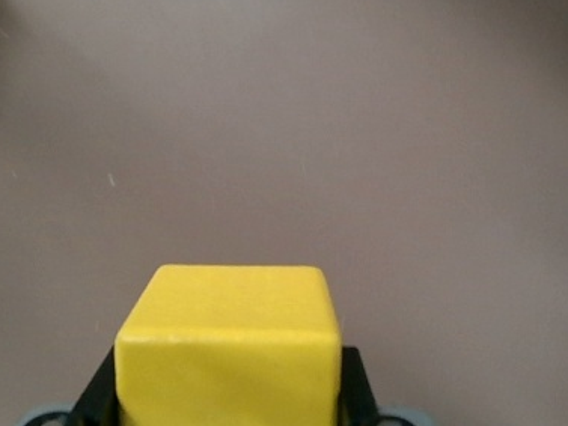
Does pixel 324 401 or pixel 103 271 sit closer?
pixel 324 401

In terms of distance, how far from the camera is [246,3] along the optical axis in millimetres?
543

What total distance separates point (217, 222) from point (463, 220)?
23.2 centimetres

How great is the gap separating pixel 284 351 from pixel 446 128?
448mm

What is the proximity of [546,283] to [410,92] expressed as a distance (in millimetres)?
216

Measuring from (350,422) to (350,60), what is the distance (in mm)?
456

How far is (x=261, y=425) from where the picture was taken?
132 millimetres

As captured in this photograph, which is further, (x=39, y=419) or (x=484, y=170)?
(x=484, y=170)

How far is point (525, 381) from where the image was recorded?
0.556 m

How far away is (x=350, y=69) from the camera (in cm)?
54.0

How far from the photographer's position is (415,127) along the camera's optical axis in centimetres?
54.0

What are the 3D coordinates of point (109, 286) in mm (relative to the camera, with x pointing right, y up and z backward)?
(-174, -73, -586)

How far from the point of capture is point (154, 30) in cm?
55.4

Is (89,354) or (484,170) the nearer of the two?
(484,170)

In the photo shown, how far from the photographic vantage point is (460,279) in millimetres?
552

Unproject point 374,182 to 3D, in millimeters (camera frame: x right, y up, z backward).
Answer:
(85, 29, -550)

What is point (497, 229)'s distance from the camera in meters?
0.543
